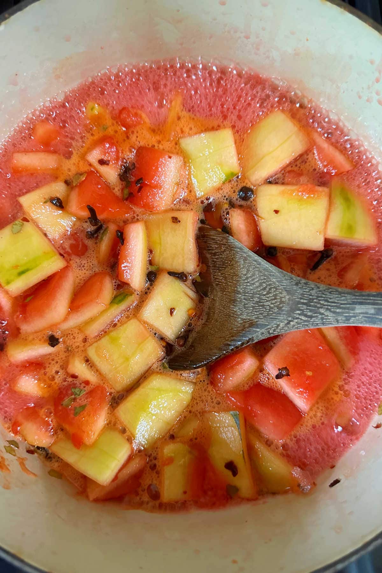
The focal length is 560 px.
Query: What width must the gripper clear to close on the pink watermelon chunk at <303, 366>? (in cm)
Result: 2.6 cm
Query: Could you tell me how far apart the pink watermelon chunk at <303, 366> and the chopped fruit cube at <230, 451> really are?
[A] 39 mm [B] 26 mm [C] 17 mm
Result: A
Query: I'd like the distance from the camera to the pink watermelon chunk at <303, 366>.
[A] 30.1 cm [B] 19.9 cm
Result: B
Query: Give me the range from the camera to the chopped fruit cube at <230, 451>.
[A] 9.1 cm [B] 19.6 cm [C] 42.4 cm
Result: B
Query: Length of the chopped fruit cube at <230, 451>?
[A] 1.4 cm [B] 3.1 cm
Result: B
